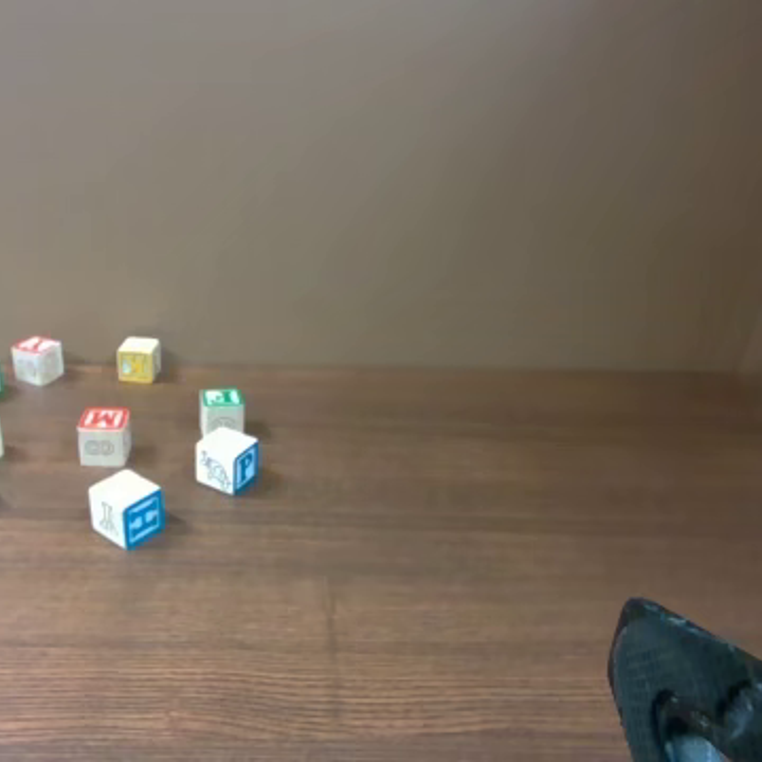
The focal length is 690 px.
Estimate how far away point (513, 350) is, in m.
0.652
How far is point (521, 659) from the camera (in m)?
0.336
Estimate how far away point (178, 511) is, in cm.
43.4
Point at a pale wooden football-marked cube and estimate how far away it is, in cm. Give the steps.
Pixel: (125, 496)
Edge pixels: (93, 526), (161, 492)
Size in the image = sqrt((161 - 93)^2 + (526 - 492)^2) = 76 px
Physical size: about 4.6 cm
Distance from the camera = focal length * physical size / size in the image = 690 * 4.6 / 76 = 41.8 cm
